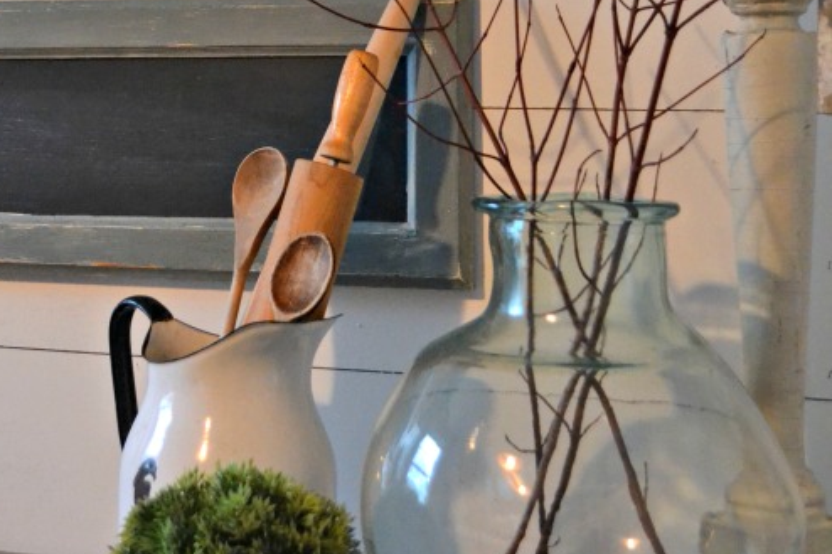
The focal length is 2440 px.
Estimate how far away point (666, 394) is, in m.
1.372
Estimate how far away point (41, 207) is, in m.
1.764
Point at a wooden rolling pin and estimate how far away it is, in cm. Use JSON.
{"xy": [339, 152], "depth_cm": 155.9}
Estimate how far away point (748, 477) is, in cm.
135.7
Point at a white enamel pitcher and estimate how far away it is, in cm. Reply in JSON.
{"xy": [216, 401], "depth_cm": 148.2}
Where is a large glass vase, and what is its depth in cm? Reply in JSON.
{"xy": [580, 485], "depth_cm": 135.2}
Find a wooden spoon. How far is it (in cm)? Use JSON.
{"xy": [253, 216], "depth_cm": 160.9}
